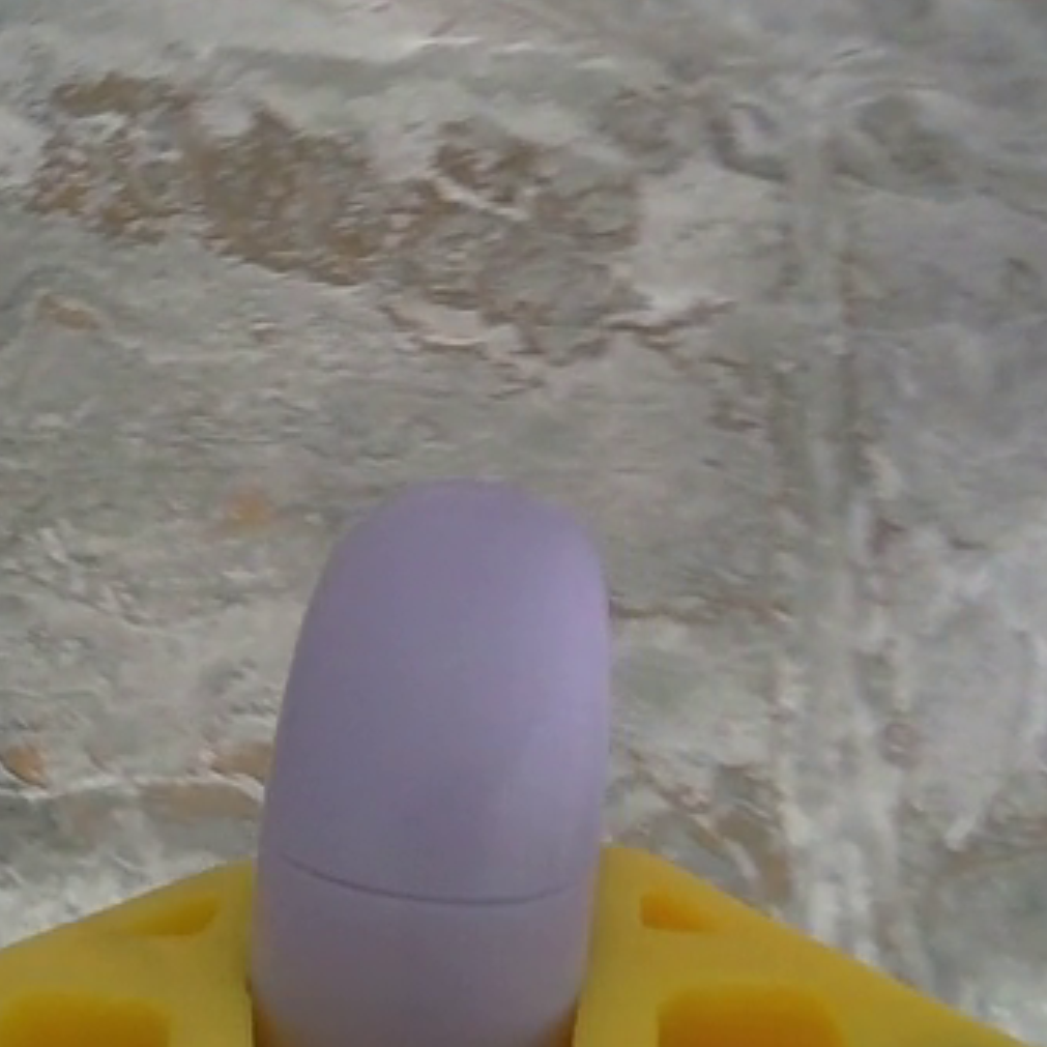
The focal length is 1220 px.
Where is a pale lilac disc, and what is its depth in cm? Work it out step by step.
Pixel: (430, 722)
Edge pixels: (263, 829), (596, 866)
Size in pixels = sqrt((596 - 263)^2 + (866 - 829)^2) = 335 px
Physical size: about 1.8 cm
Depth = focal length * physical size / size in pixels = 1220 * 1.8 / 335 = 6.6 cm
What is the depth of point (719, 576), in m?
0.24
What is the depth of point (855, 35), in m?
0.30
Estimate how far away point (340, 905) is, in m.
0.06
